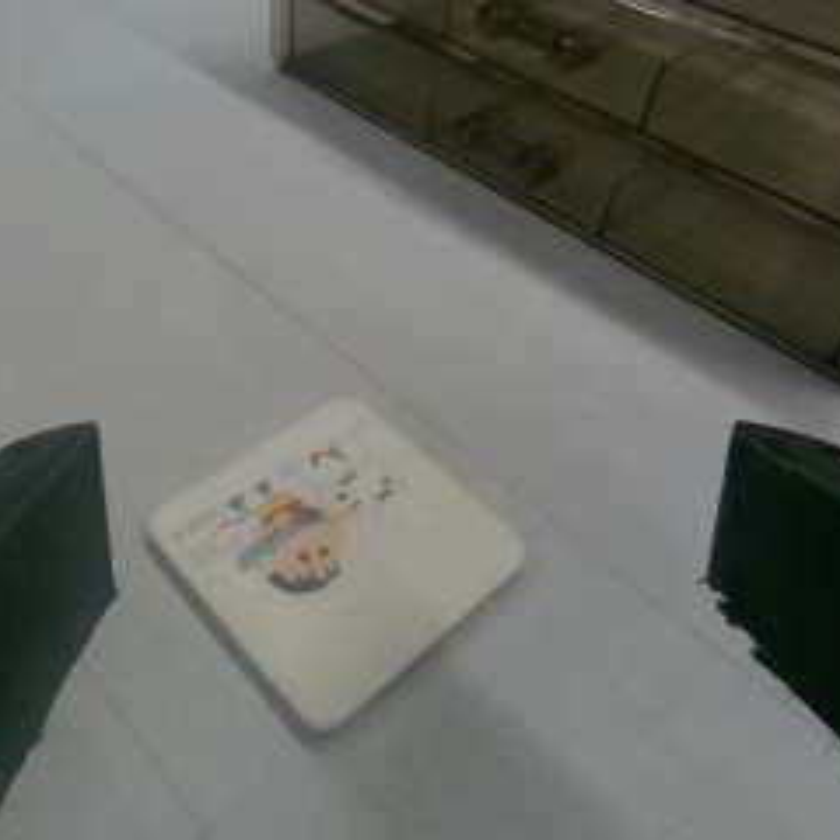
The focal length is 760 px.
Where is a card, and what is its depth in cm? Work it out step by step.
Location: (341, 551)
Edge pixels: (233, 633), (428, 463)
Apparent size = sqrt((428 - 233)^2 + (633 - 463)^2) = 259 px
True size: about 5.4 cm
Distance = focal length * true size / apparent size = 760 * 5.4 / 259 = 15.8 cm
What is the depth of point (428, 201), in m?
0.243
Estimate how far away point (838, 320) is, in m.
0.187
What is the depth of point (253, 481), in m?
0.160
